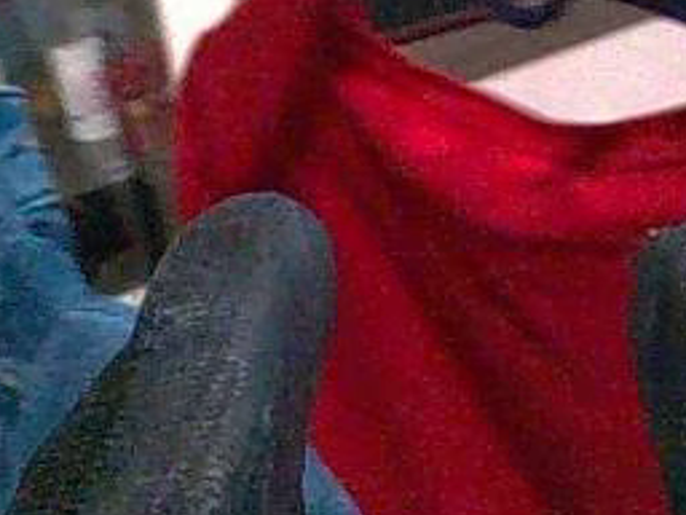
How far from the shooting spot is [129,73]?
2.919 ft

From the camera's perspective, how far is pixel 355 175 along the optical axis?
1.322 ft

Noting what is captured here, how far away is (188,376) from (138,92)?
852 millimetres

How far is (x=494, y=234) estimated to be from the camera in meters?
0.355

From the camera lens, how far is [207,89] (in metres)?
0.444

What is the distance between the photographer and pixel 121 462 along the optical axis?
0.066 m

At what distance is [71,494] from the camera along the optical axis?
0.214 ft

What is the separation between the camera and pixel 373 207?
1.305 feet

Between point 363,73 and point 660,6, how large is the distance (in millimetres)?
129

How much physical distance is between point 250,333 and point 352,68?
1.083ft

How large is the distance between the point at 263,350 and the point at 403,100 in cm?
31.8

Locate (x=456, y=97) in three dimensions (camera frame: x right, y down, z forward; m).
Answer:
(0.040, -0.055, 0.374)

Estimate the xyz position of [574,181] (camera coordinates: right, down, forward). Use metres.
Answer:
(0.073, -0.024, 0.341)

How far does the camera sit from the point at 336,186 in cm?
41.0

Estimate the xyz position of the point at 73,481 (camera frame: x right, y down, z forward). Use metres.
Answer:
(-0.016, 0.013, 0.066)

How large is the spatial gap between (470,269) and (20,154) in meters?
0.154

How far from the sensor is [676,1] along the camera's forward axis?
28.7cm
